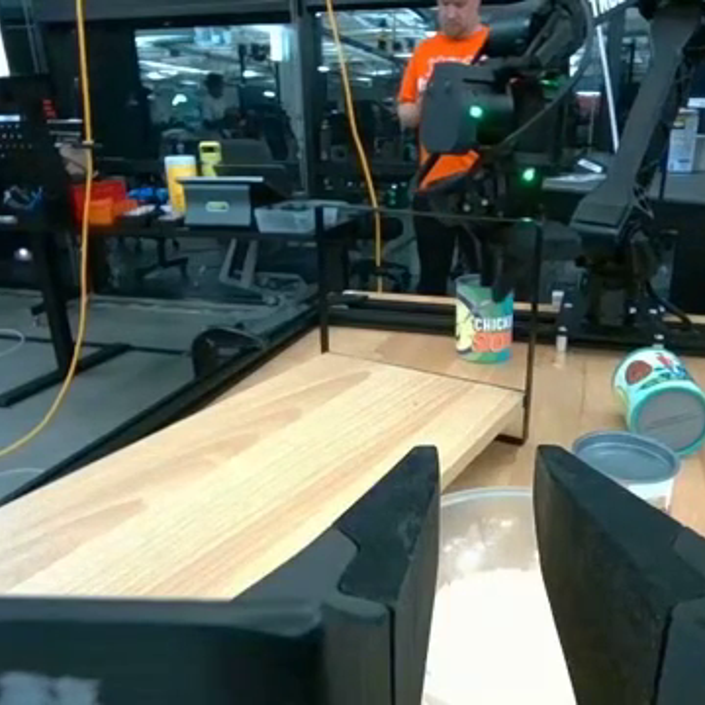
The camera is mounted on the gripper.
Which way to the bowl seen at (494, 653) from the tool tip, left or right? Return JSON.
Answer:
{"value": "right"}
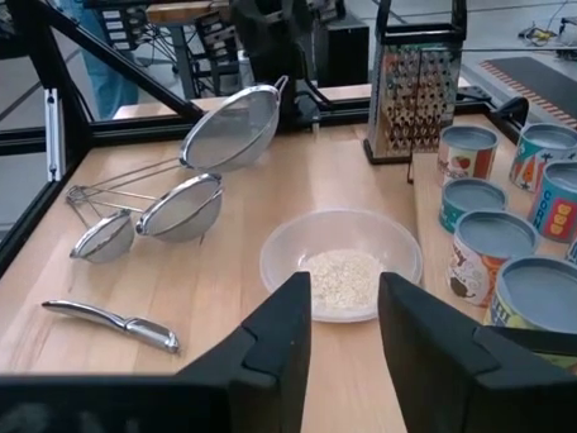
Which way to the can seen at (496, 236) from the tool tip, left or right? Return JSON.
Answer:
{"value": "right"}
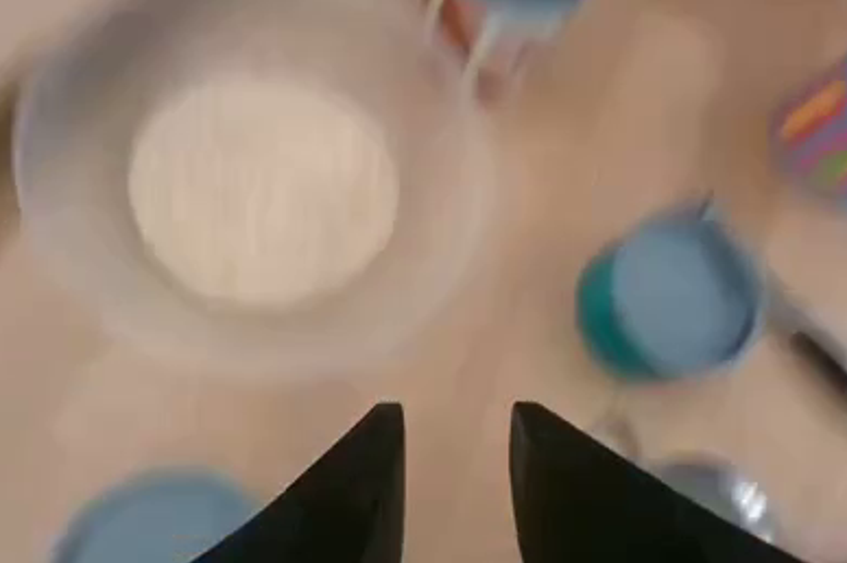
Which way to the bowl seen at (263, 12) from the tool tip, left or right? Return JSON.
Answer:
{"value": "left"}
